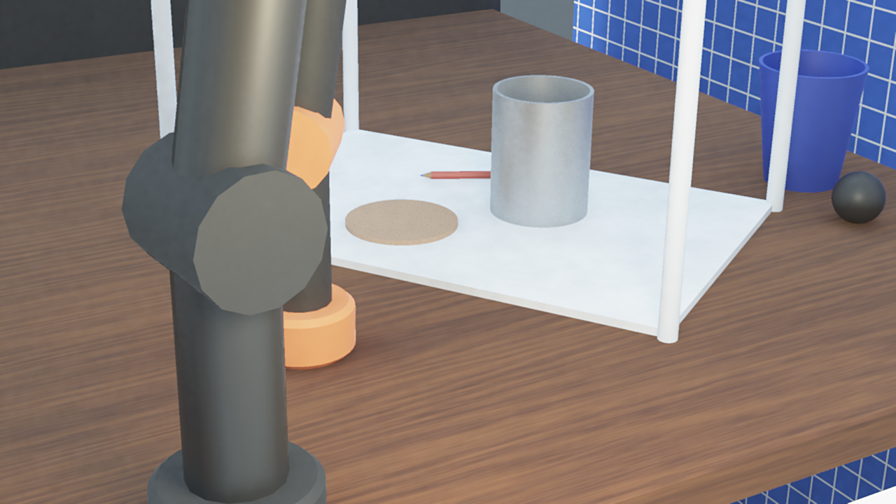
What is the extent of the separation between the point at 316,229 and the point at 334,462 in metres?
0.197

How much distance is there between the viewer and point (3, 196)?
3.928 ft

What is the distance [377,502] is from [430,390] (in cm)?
13.1

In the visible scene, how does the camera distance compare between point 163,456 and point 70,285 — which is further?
point 70,285

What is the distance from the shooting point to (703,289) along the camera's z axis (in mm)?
1030

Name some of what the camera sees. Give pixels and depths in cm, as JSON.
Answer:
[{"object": "ball", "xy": [858, 197], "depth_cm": 113.8}, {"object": "coaster", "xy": [401, 222], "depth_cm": 112.7}]

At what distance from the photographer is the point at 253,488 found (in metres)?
0.709

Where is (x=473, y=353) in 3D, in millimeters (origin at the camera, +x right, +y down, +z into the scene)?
(17, 67, 941)

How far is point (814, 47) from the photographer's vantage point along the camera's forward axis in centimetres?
154.9

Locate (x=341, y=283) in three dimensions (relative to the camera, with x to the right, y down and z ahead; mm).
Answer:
(-78, 23, 1041)

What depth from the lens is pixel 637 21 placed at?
181.5cm

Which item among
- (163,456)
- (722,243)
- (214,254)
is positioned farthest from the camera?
(722,243)

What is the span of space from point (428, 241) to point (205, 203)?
475 millimetres

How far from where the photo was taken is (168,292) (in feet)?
3.355

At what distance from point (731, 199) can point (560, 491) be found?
0.478m

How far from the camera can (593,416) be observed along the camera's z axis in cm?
86.6

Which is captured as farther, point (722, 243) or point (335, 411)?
point (722, 243)

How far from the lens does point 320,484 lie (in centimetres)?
73.0
